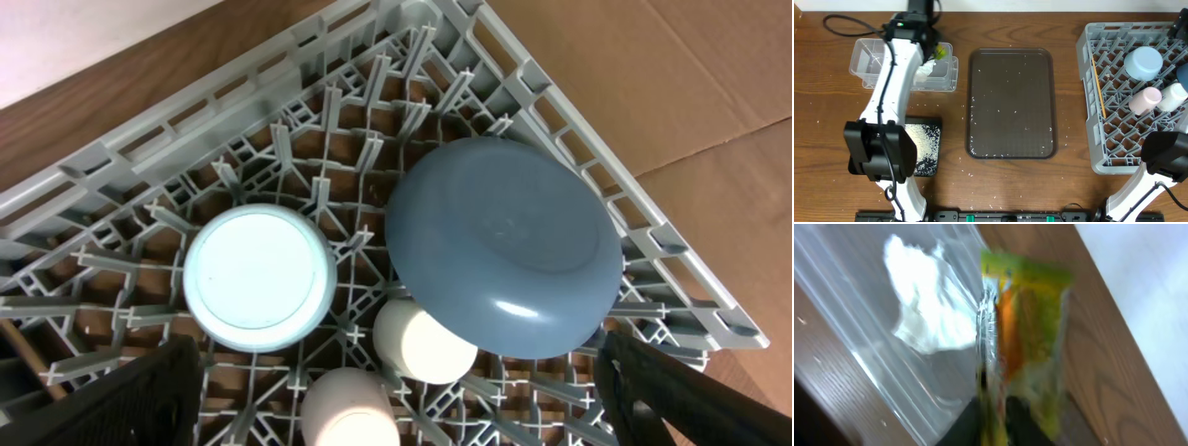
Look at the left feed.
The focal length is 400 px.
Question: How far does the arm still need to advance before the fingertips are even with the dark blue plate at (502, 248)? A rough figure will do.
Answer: 7 inches

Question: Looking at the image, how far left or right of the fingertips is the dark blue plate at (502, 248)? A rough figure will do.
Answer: right by 3 inches

